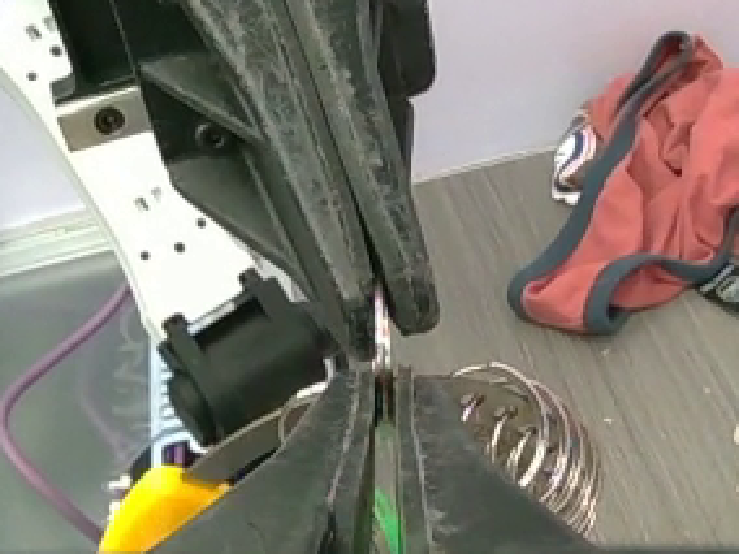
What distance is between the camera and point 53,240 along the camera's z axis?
84.8 centimetres

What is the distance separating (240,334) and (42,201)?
0.381m

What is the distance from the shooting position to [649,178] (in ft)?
2.368

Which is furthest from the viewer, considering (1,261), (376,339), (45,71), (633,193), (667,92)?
(1,261)

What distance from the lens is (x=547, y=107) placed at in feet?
2.866

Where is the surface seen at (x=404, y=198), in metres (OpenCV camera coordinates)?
(0.005, -0.012, 0.152)

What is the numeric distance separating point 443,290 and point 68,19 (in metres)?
0.549

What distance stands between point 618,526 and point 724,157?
277 mm

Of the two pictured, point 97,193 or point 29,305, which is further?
point 29,305

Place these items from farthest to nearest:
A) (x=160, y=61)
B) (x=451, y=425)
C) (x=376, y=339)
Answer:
(x=160, y=61) → (x=376, y=339) → (x=451, y=425)

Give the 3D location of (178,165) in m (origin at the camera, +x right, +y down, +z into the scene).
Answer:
(-0.038, -0.022, 0.204)

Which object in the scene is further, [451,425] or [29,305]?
[29,305]

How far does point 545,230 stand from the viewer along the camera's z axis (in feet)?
2.491

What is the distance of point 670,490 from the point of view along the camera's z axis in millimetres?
584

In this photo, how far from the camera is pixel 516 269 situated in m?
0.735

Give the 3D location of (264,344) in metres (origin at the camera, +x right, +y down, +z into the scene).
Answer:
(-0.055, 0.035, 0.538)

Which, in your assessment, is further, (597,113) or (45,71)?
(597,113)

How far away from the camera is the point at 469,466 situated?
0.103 m

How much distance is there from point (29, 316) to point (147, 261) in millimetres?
304

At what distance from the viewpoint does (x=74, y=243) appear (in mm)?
842

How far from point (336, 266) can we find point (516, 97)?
73.8 cm

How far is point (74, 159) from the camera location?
1.732ft

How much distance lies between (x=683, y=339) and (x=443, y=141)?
1.010ft
